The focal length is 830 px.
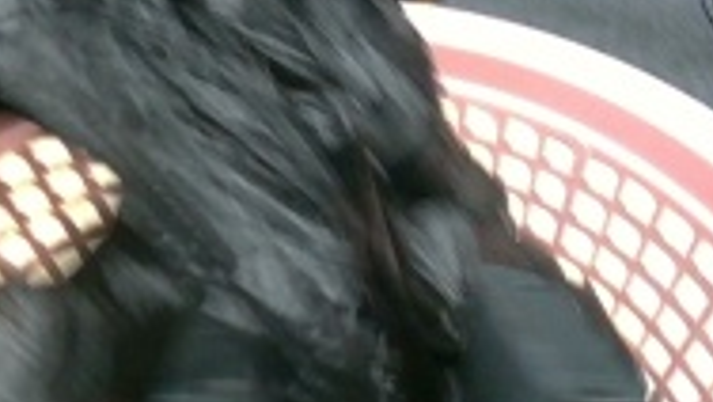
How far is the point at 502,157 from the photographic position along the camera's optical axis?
0.236m

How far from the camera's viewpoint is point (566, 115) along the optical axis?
0.218 meters

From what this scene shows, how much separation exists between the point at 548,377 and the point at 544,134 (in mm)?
149

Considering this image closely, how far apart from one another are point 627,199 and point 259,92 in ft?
0.449

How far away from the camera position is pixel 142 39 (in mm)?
116

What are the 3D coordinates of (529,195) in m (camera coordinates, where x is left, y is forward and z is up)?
(-0.048, 0.235, 0.001)

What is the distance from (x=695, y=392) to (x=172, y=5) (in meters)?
0.158

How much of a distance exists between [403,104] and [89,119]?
4.5 cm

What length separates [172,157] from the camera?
4.01 inches

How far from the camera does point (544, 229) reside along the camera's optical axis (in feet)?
0.772

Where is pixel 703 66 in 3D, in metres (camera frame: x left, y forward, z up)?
(-0.616, 1.544, 0.237)

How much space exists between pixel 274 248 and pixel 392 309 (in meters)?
0.019

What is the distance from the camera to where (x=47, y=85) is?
11.6cm

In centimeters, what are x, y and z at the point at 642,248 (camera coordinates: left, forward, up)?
(-7.1, 21.2, -1.2)

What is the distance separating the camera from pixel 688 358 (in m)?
0.203

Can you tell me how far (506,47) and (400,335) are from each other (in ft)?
0.419

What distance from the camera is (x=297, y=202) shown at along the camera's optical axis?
10.9 centimetres

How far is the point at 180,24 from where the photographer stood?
108 millimetres
